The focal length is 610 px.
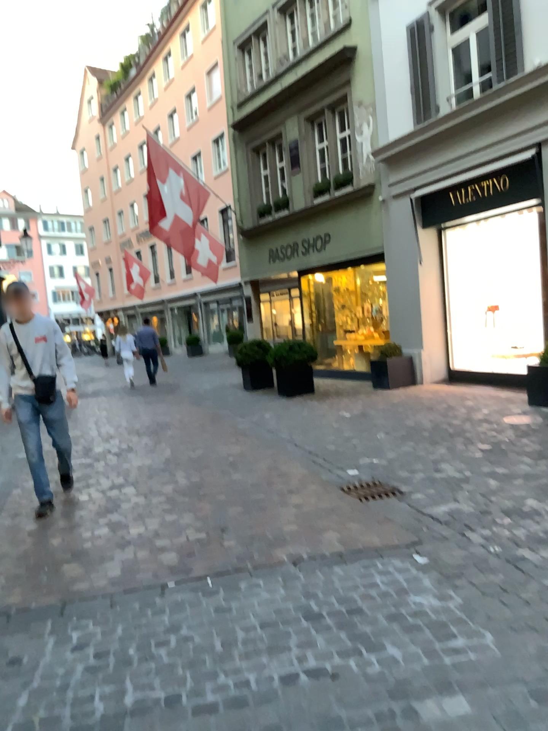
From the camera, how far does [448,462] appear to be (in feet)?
16.0

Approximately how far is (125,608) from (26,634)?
1.43 feet

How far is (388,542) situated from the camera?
3.42m

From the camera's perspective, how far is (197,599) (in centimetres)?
287

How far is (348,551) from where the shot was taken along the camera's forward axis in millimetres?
3338

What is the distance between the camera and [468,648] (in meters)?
2.31

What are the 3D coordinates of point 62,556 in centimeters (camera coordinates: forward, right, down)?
(359, -123, 117)

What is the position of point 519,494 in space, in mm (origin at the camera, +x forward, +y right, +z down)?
(4047, 1631, 902)

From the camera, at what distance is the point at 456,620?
2.52 metres

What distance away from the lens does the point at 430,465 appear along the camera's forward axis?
4.86 meters

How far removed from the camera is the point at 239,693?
2105 millimetres

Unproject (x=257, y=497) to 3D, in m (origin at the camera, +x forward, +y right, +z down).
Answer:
(4.39, -0.11, 1.00)

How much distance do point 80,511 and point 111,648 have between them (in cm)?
209

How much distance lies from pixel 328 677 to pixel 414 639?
0.42 metres

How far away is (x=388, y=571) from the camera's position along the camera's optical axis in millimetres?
3039
